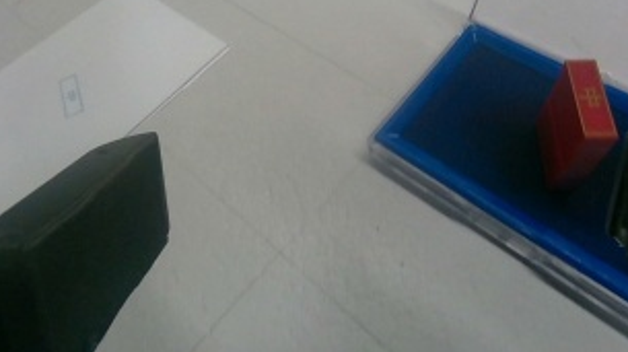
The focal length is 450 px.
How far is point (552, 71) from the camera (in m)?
0.205
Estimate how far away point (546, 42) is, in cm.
23.5
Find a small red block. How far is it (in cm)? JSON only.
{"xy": [577, 130], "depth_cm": 15.1}
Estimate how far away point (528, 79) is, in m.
0.206
